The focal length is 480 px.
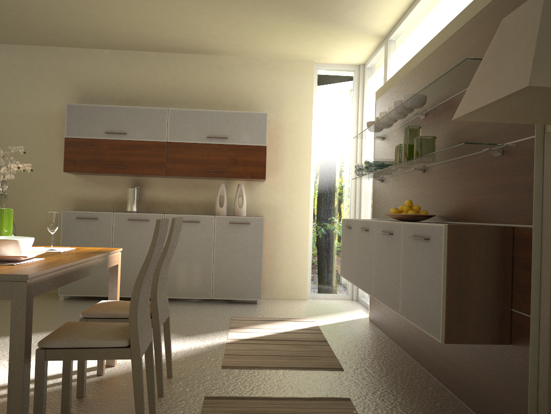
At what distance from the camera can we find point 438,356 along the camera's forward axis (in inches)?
124

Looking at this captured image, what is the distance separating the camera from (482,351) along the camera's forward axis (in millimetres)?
2562

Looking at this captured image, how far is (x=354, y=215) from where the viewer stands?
609cm

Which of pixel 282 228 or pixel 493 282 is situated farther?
pixel 282 228

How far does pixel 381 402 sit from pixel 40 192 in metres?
4.77

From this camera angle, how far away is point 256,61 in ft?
19.5

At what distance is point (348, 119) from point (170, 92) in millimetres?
2266

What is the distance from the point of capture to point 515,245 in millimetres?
2289

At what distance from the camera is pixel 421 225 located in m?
2.59

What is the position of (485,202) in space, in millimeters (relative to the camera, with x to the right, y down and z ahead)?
(1139, -25, 2593)

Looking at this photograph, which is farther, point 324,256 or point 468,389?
point 324,256

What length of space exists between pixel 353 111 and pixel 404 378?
12.4ft

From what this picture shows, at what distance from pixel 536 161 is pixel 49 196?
533 centimetres

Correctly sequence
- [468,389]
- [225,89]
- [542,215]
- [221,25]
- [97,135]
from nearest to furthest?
[542,215], [468,389], [221,25], [97,135], [225,89]

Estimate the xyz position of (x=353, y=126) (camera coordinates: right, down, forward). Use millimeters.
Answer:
(995, -1029, 6104)

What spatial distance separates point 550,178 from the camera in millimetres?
1577

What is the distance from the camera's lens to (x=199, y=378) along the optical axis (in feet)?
9.97

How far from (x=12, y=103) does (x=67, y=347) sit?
4680 mm

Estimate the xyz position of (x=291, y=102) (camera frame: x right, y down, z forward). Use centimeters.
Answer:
(20, -131, 596)

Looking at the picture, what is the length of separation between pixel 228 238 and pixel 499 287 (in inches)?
143

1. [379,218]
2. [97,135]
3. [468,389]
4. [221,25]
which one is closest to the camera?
[468,389]

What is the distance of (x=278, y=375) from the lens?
314 centimetres

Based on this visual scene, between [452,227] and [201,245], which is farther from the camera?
[201,245]
